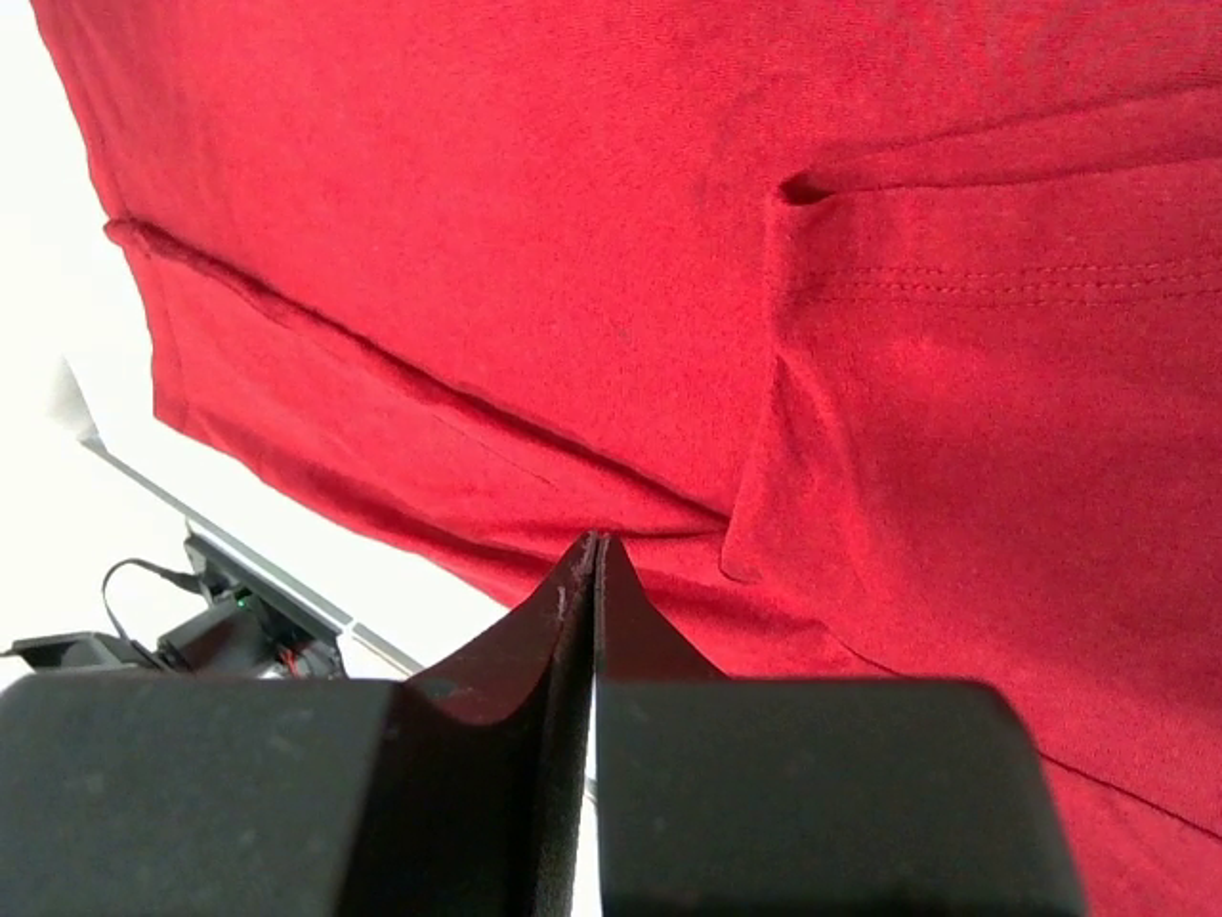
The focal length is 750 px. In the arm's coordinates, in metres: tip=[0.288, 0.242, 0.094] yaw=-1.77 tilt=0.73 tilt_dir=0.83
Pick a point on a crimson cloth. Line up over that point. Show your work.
Crimson cloth: pixel (812, 297)
Where the gripper would land: (772, 420)
Offset right in the image ≈ 0.005 m
Offset up in the image ≈ 0.034 m
Image right, in the arm's axes = (cos(yaw), sin(yaw)) = (cos(-1.77), sin(-1.77)) = (-0.198, -0.980)
Image up, in the arm's axes = (-sin(yaw), cos(yaw)) = (0.980, -0.198)
Move = offset right · image right + offset up · image up = 0.005 · (-0.198, -0.980) + 0.034 · (0.980, -0.198) = (0.032, -0.012) m
Goal = tip + move = (0.288, 0.242) + (0.032, -0.012) = (0.320, 0.230) m
Length of the move = √(0.032² + (-0.012)²) = 0.034 m
Lined up before the move (within 0.02 m)? 0.034 ≥ 0.02, so no
